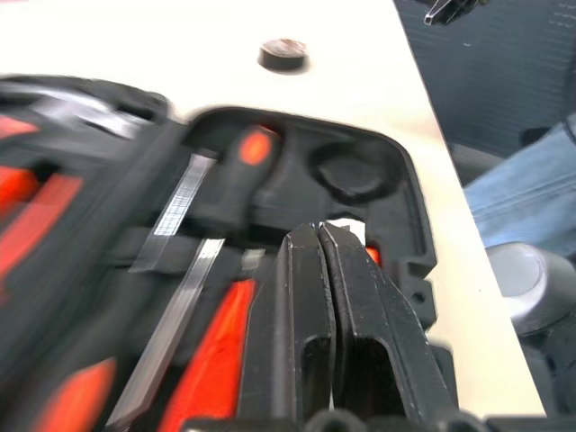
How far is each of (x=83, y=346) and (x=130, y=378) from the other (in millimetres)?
19

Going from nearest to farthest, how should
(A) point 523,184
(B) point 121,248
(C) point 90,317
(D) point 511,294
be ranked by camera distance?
(C) point 90,317
(B) point 121,248
(D) point 511,294
(A) point 523,184

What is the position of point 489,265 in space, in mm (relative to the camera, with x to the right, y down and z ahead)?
(110, 26, 193)

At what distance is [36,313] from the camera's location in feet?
0.405

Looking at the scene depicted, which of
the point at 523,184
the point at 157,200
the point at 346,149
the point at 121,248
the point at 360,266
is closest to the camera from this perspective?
the point at 360,266

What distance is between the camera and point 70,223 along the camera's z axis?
5.87 inches

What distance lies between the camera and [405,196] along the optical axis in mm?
185

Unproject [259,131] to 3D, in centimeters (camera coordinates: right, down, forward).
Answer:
(-1.8, -5.4, 22.2)

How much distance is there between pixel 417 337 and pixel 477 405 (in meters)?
0.110

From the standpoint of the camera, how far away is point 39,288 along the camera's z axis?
0.421 feet

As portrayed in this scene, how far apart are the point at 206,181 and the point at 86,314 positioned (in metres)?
0.086

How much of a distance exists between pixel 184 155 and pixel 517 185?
0.741 metres

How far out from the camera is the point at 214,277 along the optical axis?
146mm

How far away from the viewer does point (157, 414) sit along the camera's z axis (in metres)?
0.112

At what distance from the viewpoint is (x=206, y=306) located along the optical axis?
137 mm

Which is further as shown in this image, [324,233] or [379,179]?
[379,179]

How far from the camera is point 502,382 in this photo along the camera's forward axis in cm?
14.7

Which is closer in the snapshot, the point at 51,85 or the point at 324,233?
the point at 324,233

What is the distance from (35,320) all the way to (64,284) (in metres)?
0.016

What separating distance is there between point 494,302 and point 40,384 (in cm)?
19.2

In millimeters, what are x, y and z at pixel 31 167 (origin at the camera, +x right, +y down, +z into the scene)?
(-131, -26, 180)

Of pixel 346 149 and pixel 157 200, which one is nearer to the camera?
pixel 157 200

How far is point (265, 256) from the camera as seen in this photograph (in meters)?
0.153
